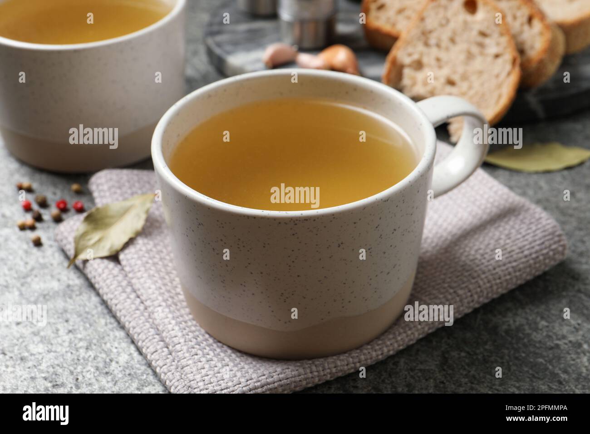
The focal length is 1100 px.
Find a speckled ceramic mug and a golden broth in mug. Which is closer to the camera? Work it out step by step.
Speckled ceramic mug: at (307, 237), depth ≈ 35.9 cm
Golden broth in mug: at (294, 155), depth ≈ 41.8 cm
Compare the depths: 35.9 < 41.8
Answer: speckled ceramic mug
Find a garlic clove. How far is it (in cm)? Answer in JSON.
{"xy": [311, 61], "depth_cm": 56.8}
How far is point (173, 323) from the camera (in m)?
0.407
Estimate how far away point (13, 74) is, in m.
0.472
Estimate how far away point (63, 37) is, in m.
0.501
